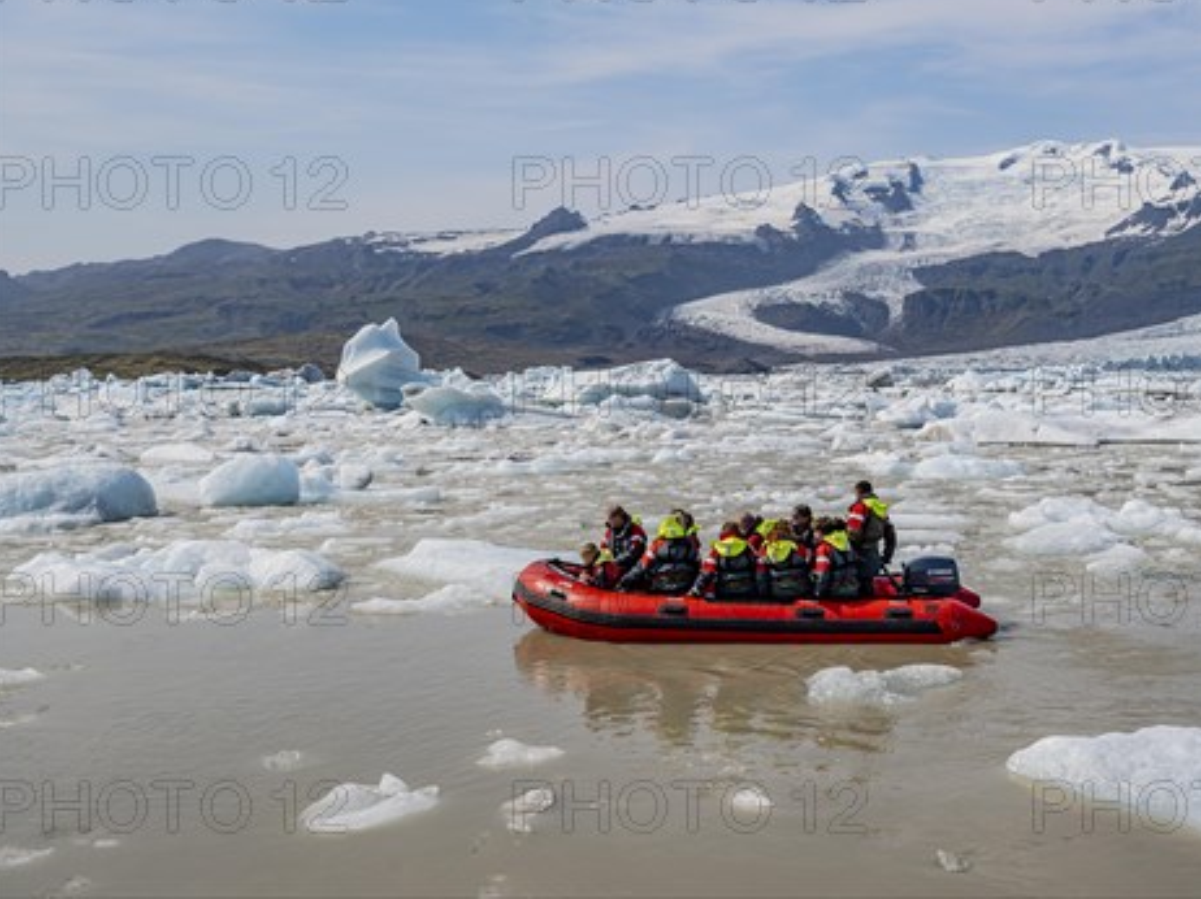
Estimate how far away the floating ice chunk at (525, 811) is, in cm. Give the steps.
Opposite edges: (506, 824), (554, 791)
Physical size ≈ 25.1 cm
Size in pixels = √((554 - 506)² + (824 - 791)²) = 58 px
Focal length ≈ 1300 px
Depth = focal length · physical size / size in pixels = 1300 · 25.1 / 58 = 562.6 cm
